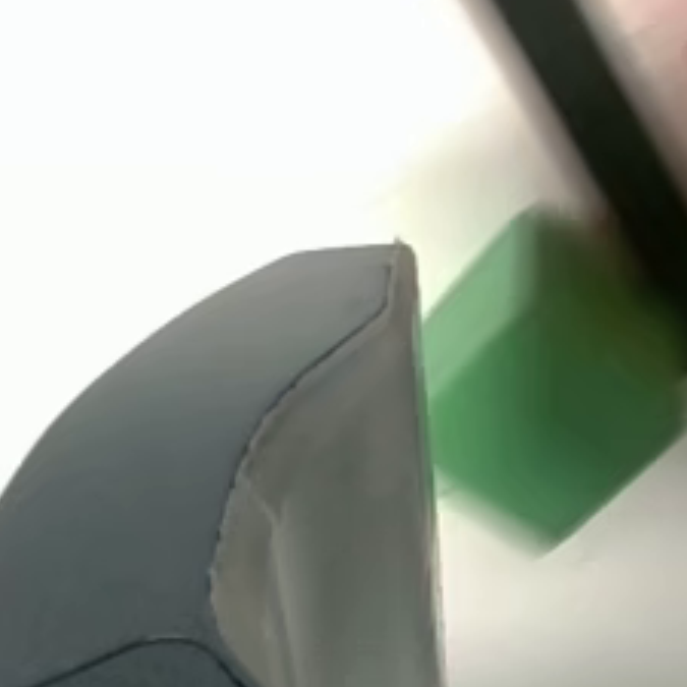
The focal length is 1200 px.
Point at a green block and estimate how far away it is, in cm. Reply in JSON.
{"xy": [551, 367], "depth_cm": 20.6}
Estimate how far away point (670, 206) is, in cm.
23.2
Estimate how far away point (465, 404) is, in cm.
21.3
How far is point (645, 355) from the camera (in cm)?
21.9
